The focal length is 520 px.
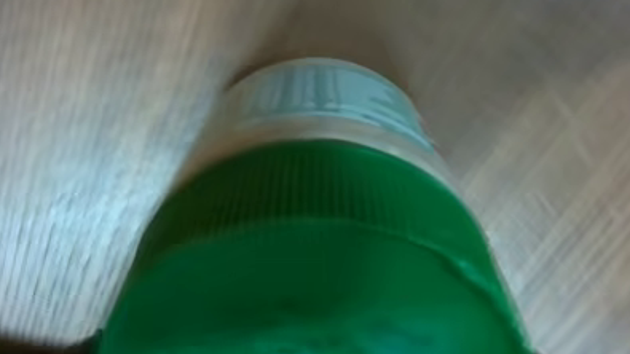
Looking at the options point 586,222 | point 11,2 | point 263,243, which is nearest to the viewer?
point 263,243

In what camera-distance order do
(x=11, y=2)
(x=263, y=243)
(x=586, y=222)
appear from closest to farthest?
(x=263, y=243) → (x=11, y=2) → (x=586, y=222)

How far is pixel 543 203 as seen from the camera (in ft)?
0.530

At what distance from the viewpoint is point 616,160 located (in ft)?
0.507

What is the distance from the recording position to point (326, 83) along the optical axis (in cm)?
11.6

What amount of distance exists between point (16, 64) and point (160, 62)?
0.041 meters

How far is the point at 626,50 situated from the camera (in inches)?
5.52

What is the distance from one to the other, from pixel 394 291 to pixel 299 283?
0.040 ft

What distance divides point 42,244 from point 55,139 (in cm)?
4.0

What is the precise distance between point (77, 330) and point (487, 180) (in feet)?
0.499

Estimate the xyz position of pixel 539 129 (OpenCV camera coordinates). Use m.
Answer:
(0.065, -0.014, 0.151)

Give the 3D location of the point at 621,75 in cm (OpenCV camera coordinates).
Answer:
(8.4, -2.8, 14.3)

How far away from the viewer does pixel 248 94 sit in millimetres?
121

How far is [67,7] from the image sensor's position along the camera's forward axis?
13.6 cm

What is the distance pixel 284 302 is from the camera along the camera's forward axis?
66mm

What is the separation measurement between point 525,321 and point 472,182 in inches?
2.35

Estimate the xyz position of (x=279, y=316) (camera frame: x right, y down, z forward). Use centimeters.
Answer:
(-0.5, 1.8, 6.7)

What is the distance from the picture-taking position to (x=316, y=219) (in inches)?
2.56

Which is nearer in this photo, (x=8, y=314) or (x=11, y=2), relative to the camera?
(x=11, y=2)

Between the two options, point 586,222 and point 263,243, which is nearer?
point 263,243

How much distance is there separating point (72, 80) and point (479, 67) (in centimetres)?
11.4

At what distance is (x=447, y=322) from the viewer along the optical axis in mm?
68
